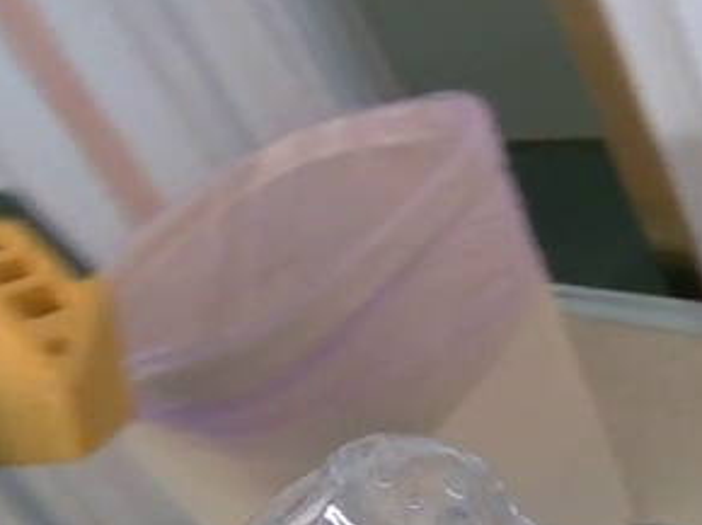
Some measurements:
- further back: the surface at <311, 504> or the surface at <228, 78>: surface at <228, 78>
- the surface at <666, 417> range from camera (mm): 689
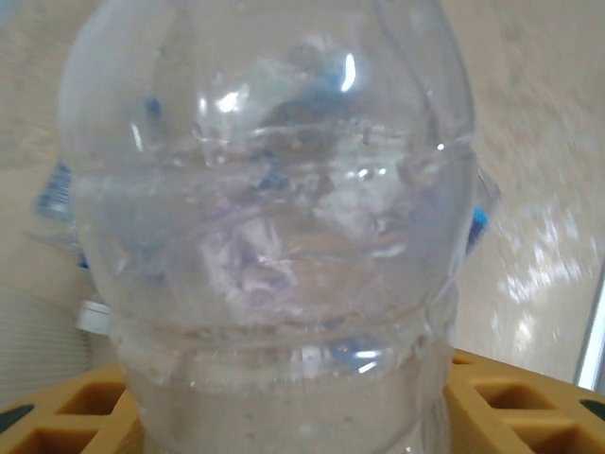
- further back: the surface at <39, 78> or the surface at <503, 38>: surface at <39, 78>
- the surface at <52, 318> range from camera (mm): 284
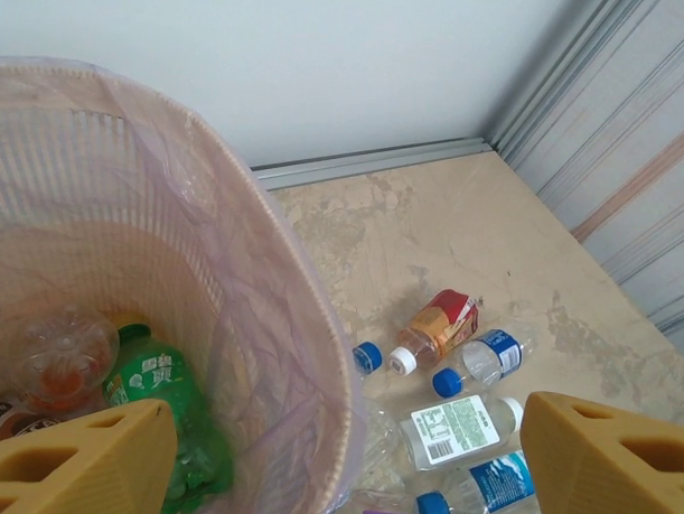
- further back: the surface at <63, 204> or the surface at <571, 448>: surface at <63, 204>
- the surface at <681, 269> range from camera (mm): 747
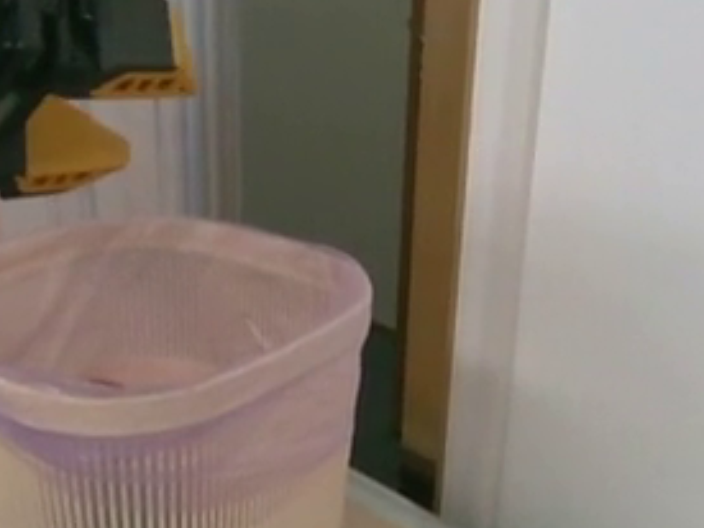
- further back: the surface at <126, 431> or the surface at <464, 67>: surface at <464, 67>
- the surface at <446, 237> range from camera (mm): 918
